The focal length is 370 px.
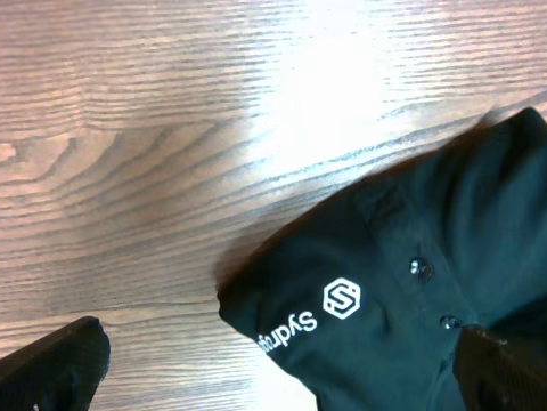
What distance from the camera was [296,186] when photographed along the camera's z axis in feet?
0.84

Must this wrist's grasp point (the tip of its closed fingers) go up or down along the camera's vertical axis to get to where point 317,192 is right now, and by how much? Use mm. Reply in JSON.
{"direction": "up", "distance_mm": 43}

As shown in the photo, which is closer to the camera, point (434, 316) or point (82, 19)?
point (82, 19)

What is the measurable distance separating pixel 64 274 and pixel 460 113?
298 mm

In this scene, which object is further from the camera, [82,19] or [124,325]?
[124,325]

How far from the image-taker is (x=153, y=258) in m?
0.26

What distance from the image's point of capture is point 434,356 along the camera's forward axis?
261 mm

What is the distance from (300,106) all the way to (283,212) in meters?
0.07

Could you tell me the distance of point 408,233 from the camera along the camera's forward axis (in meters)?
0.24

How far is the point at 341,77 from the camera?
0.24m

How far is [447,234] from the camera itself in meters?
0.24

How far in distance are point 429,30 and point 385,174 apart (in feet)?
0.32

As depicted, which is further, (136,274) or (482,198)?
(136,274)

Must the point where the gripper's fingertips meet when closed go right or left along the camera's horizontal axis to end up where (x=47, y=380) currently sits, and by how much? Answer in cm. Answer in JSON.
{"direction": "left", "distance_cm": 4.6}

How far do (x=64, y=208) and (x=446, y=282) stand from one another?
26.2cm

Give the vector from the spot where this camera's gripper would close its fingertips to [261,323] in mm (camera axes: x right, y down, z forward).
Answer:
(-9, 43, 146)

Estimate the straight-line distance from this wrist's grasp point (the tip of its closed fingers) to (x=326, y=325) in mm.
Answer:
148

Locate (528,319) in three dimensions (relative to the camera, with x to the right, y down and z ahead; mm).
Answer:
(193, 86, 273)

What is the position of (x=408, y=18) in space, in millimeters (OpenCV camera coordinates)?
(89, -122, 240)

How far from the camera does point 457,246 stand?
9.47 inches

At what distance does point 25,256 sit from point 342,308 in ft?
0.71

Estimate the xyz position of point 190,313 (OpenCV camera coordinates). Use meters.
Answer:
(-0.060, 0.079, 0.271)

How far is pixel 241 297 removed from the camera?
0.825 ft

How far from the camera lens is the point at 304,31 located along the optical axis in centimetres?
23.8

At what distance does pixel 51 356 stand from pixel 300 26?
22.7 cm
